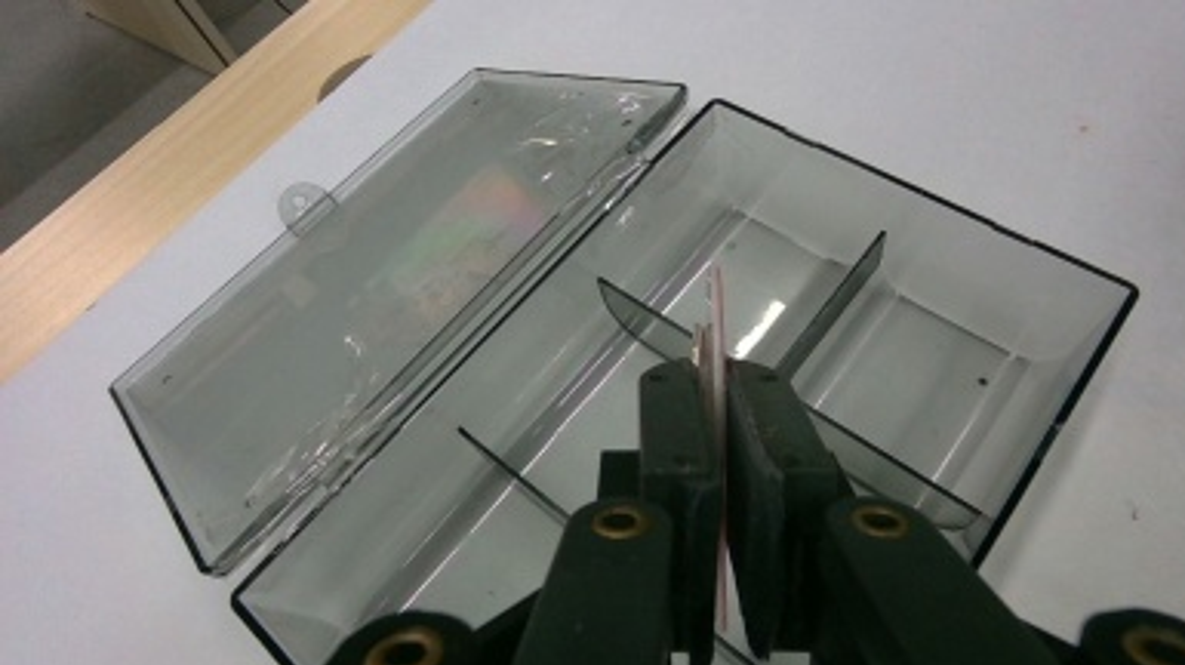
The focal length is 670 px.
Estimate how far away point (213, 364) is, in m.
0.224
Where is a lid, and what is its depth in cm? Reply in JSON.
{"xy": [275, 392], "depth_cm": 20.3}
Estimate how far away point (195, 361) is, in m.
0.226
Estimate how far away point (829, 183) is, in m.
0.195
